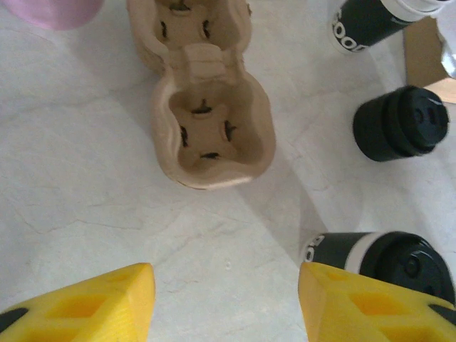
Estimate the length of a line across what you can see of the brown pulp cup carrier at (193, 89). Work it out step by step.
Actual span ≈ 9.5 cm
Edges: (153, 97), (254, 78)
Span in the image = √((254 - 153)² + (97 - 78)²) = 103 px
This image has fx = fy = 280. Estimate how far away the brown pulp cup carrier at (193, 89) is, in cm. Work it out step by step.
Depth = focal length · actual span / span in the image = 280 · 9.5 / 103 = 25.8 cm
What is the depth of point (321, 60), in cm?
38.3
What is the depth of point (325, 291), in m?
0.071
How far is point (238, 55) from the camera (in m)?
0.260
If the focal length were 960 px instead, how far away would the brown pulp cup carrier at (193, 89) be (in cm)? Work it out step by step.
Depth = focal length · actual span / span in the image = 960 · 9.5 / 103 = 88.5 cm
